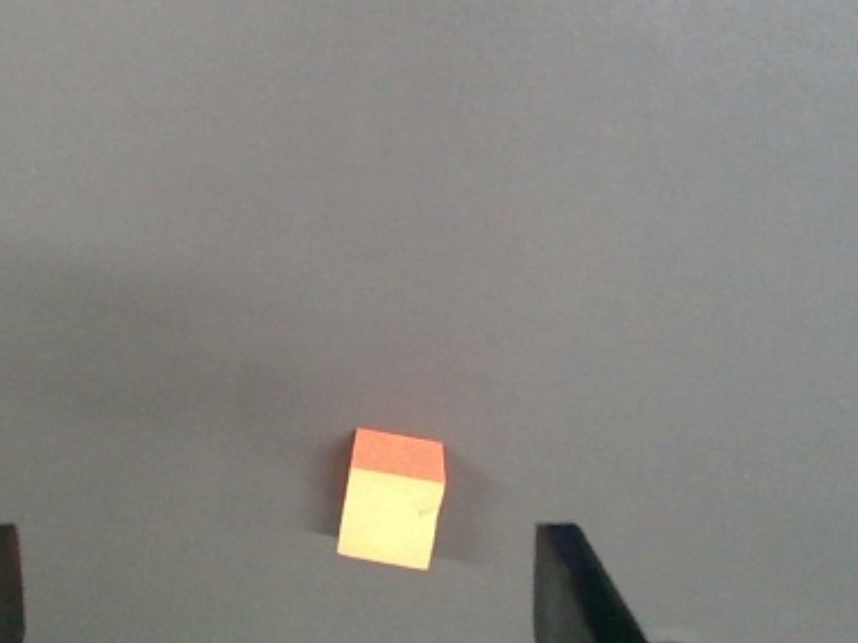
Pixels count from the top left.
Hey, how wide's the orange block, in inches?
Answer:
about 2.3 inches
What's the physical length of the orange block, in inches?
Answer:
about 3.3 inches
